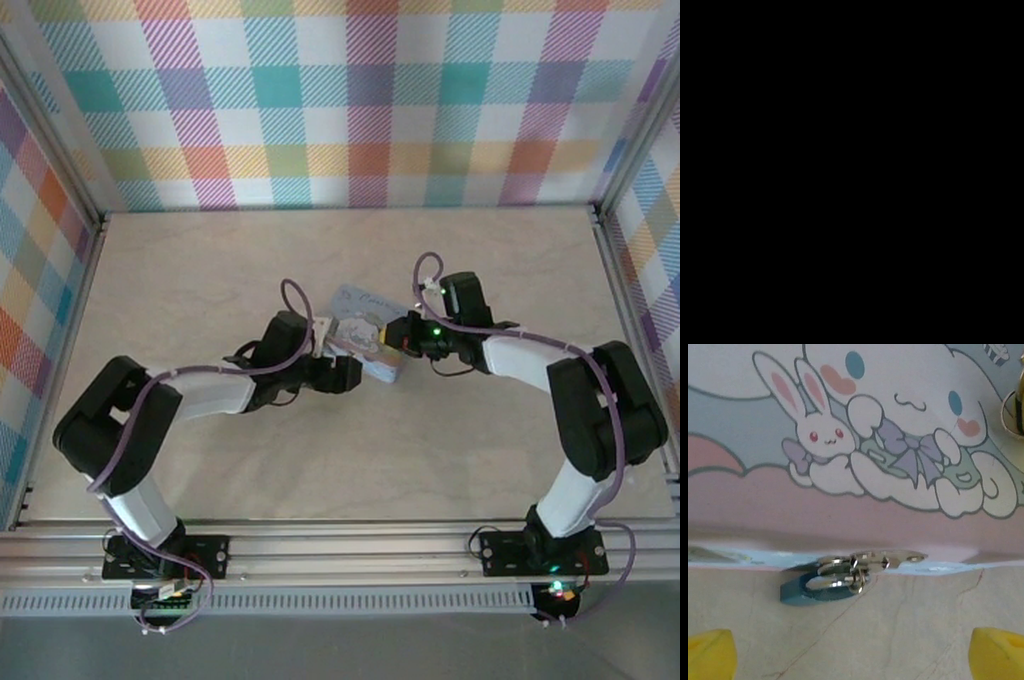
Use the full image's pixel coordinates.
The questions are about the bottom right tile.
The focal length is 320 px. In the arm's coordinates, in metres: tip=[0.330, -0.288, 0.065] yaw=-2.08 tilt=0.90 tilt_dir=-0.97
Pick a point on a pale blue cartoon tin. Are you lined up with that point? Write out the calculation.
Pale blue cartoon tin: at (717, 427)
Where the gripper would land if lowered vertically: (799, 642)
Offset right in the image ≈ -0.046 m
Offset up in the image ≈ 0.039 m
Image right, in the arm's axes = (cos(yaw), sin(yaw)) = (cos(-2.08), sin(-2.08)) = (-0.487, -0.873)
Image up, in the arm's axes = (-sin(yaw), cos(yaw)) = (0.873, -0.487)
Move = offset right × image right + offset up × image up = -0.046 × (-0.487, -0.873) + 0.039 × (0.873, -0.487) = (0.056, 0.021) m
New position = tip + move = (0.330, -0.288) + (0.056, 0.021) = (0.386, -0.267) m
Distance to move = √(0.056² + 0.021²) = 0.060 m
Lined up (within 0.02 m)? 0.060 ≥ 0.02, so no
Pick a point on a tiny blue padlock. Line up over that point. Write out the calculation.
Tiny blue padlock: at (807, 589)
Where the gripper would land if lowered vertically: (799, 642)
Offset right in the image ≈ -0.008 m (measured parallel to the ground, though from here the point appears right of the landing spot)
Offset up in the image ≈ 0.017 m
Image right, in the arm's axes = (cos(yaw), sin(yaw)) = (cos(-2.08), sin(-2.08)) = (-0.487, -0.873)
Image up, in the arm's axes = (-sin(yaw), cos(yaw)) = (0.873, -0.487)
Move = offset right × image right + offset up × image up = -0.008 × (-0.487, -0.873) + 0.017 × (0.873, -0.487) = (0.019, -0.001) m
New position = tip + move = (0.330, -0.288) + (0.019, -0.001) = (0.349, -0.289) m
Distance to move = √(0.019² + (-0.001)²) = 0.019 m
Lined up before the move (within 0.02 m)? 0.019 < 0.02, so yes
